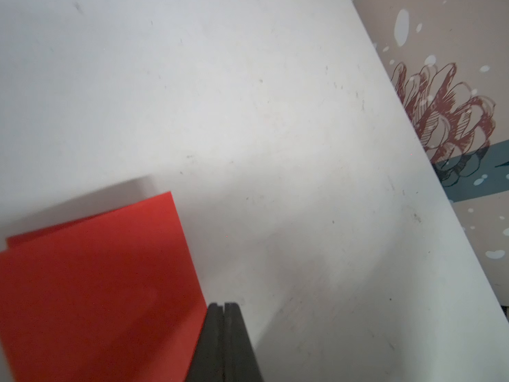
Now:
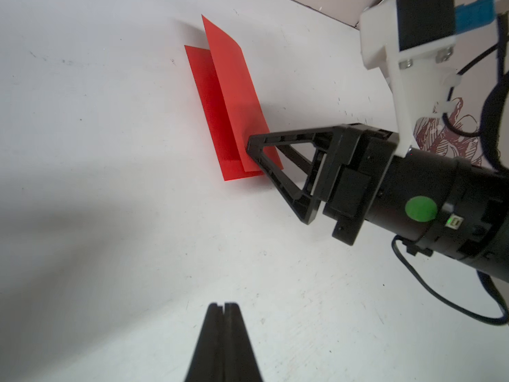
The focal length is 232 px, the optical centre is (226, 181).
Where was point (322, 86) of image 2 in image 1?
[307, 51]
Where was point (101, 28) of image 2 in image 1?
out of view
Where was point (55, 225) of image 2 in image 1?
out of view
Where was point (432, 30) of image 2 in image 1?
moved
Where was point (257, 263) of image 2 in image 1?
hidden
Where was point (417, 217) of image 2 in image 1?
moved
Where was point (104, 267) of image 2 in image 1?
out of view
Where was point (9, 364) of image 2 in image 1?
out of view
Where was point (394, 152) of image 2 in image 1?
moved
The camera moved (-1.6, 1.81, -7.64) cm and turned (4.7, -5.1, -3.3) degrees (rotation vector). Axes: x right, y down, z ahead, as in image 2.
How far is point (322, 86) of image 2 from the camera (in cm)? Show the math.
Match in image 1: (307, 51)
Lens distortion: small, but non-square pixels can throw off triangulation
Depth ≈ 37.7 cm
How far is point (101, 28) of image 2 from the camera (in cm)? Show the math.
Match in image 1: out of view, so can't triangulate
Depth ≈ 20.1 cm
